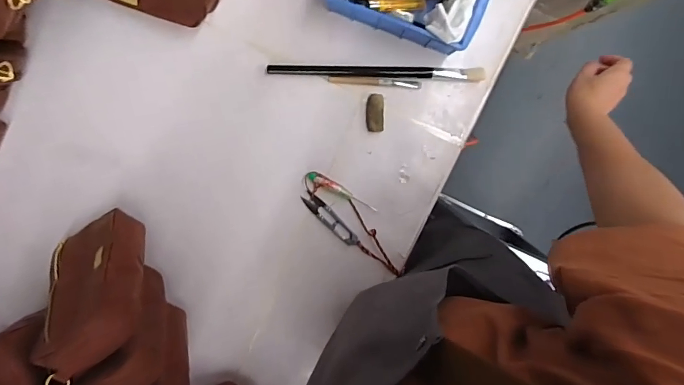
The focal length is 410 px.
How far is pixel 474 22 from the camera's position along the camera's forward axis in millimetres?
514

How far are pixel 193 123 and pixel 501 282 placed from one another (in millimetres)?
467

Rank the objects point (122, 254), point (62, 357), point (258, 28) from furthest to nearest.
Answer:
point (258, 28), point (122, 254), point (62, 357)

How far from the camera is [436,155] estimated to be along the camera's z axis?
58.8 cm

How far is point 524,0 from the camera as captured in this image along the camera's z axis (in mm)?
569

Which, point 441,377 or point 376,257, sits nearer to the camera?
point 441,377

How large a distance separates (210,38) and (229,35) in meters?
0.028

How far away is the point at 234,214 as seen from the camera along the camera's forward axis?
0.620 m

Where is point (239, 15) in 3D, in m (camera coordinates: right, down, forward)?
(-0.142, -0.245, 0.565)

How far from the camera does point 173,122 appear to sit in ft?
1.947

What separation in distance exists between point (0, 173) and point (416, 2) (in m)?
0.646

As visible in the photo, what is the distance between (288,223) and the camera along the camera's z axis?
608 mm

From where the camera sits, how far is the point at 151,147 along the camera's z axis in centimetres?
59.9

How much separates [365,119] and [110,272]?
1.235 ft

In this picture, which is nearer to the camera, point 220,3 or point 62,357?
point 62,357

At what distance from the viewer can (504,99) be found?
3.822 ft

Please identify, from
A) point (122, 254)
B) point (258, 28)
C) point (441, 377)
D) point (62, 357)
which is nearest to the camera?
point (441, 377)

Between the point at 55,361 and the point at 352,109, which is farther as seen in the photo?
the point at 352,109

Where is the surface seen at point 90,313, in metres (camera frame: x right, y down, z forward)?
(-0.265, 0.128, 0.429)

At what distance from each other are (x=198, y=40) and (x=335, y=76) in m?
0.198

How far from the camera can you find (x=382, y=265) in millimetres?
606

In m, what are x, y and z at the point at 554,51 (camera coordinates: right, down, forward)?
(0.551, -0.367, 1.055)

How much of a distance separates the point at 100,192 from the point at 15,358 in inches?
9.46
